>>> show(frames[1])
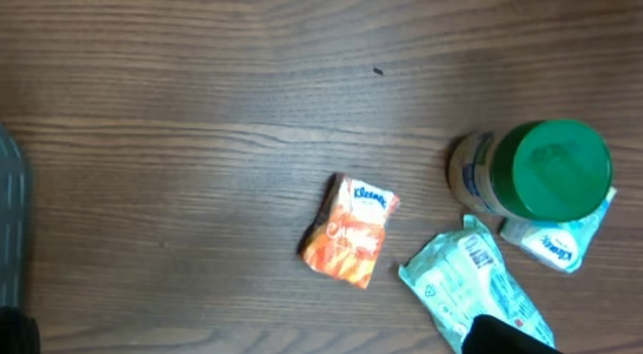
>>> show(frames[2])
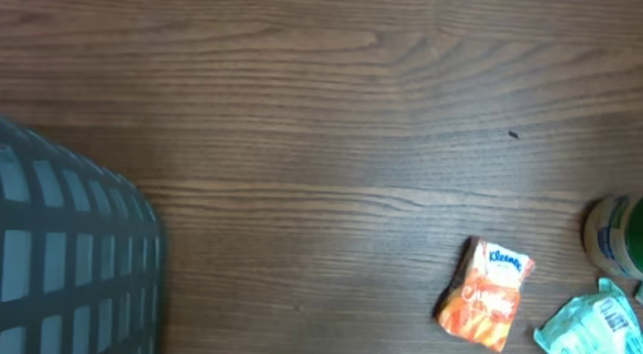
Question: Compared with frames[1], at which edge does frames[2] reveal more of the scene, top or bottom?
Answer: top

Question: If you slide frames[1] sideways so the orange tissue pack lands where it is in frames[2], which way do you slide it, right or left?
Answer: right

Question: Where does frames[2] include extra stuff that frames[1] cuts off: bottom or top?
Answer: top

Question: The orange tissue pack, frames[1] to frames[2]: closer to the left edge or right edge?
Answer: right edge

